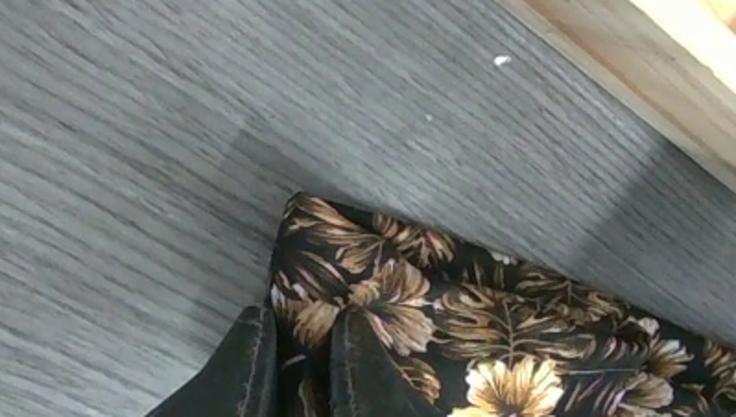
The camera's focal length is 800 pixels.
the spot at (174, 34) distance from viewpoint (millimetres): 139
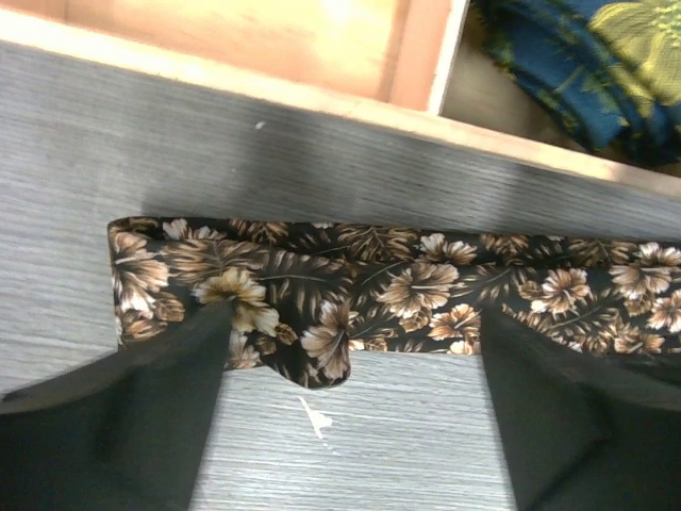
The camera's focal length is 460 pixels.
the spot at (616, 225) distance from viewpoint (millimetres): 195
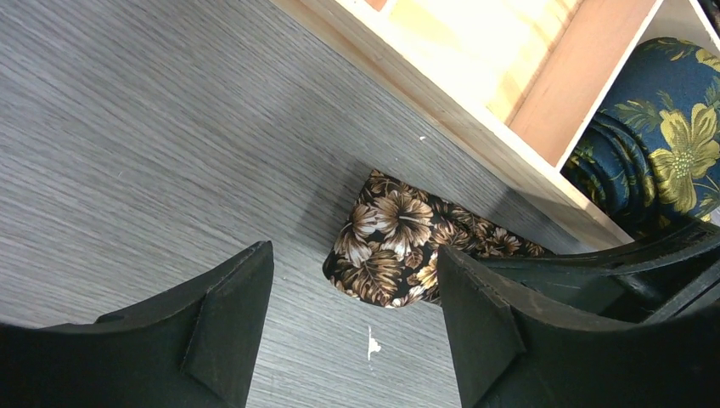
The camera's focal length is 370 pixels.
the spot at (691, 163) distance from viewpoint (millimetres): 176
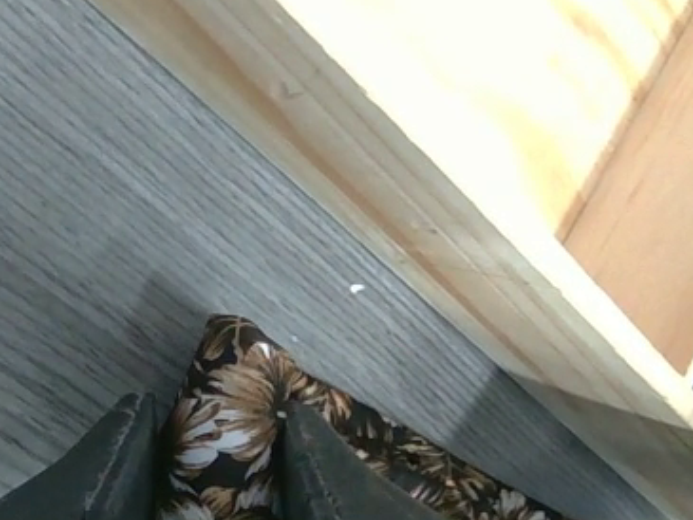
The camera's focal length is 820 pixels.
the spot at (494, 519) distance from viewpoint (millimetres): 195
